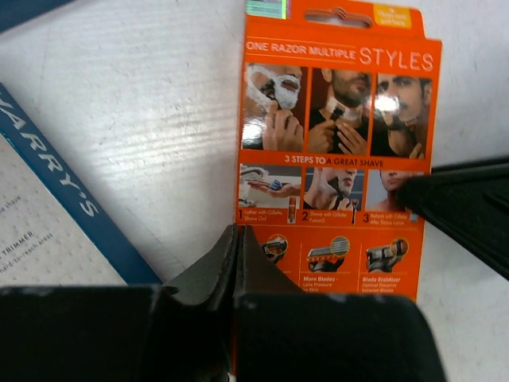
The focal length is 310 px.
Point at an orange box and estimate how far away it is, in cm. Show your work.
Pixel: (339, 87)
Endpoints: (238, 138), (431, 154)
Span in pixels = √((431 - 238)² + (154 - 138)²) = 194 px
Real span ≈ 9.6 cm
Distance = focal length × real span / span in pixels = 310 × 9.6 / 194 = 15.3 cm
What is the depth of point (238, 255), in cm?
10.4
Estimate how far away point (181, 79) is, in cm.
16.1
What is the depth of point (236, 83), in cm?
16.5
